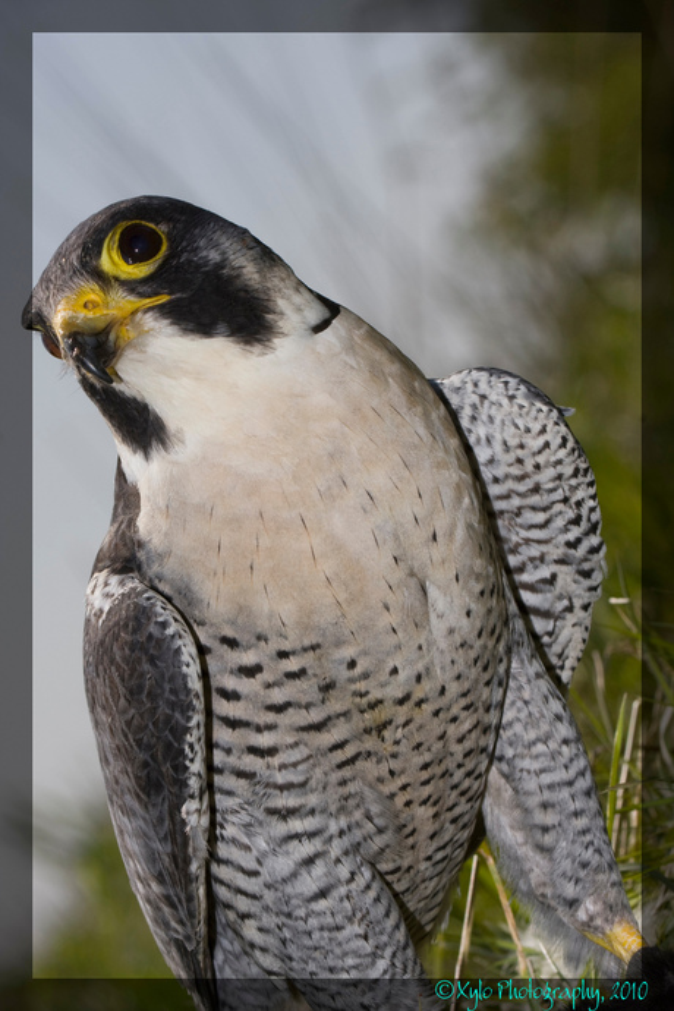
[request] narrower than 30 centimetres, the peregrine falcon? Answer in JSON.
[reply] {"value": true}
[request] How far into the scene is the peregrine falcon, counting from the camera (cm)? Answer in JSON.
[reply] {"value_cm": 44.5}
